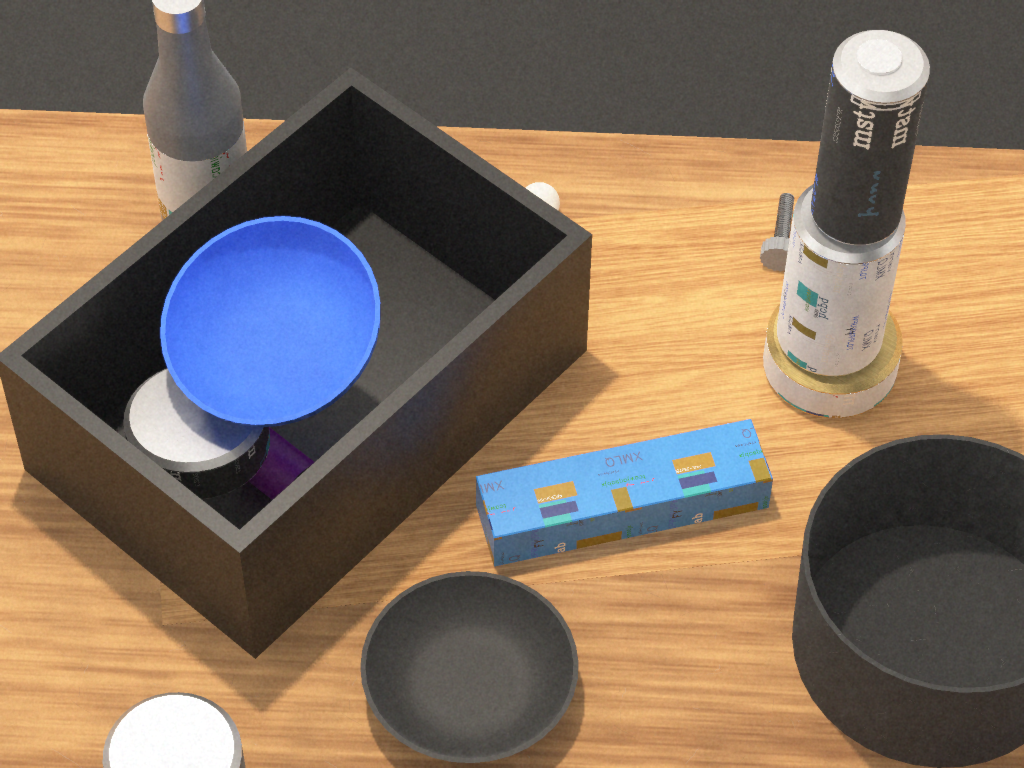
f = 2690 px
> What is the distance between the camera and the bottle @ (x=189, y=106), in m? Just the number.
1.63
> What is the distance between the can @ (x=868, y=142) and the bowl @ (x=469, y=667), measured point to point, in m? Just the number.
0.38
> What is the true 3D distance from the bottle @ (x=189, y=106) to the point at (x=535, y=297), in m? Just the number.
0.24
